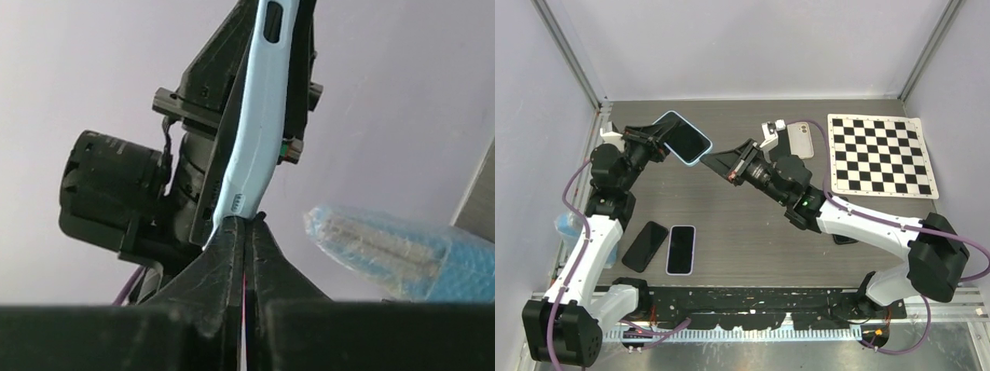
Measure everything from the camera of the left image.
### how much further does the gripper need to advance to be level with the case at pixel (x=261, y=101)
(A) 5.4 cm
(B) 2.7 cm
B

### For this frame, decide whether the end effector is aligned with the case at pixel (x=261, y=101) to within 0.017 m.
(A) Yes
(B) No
B

